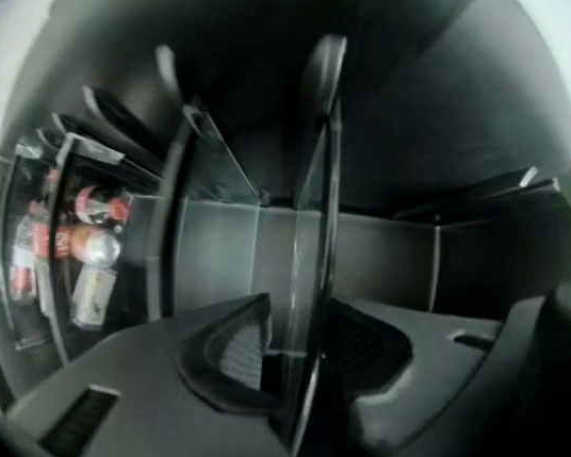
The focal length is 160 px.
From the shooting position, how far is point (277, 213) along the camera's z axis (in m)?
0.263

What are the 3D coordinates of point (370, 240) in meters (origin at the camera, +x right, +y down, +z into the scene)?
(0.134, 0.020, 0.235)

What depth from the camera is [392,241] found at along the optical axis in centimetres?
23.1

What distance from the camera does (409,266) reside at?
0.758 ft

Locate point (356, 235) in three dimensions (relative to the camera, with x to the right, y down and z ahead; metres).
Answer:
(0.111, 0.013, 0.238)

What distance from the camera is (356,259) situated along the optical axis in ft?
0.774

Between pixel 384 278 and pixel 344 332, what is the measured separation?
0.214m

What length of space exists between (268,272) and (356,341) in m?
0.202

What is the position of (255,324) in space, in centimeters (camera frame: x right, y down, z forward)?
(-1.8, 5.4, 8.4)

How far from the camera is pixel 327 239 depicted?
71 millimetres

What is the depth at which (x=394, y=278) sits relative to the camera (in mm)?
233

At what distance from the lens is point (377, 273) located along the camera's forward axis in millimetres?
233

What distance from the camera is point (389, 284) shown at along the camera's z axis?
0.234 meters

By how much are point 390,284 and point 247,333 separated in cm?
25.5

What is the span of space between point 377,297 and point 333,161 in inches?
10.12

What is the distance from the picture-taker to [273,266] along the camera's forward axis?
0.255 m
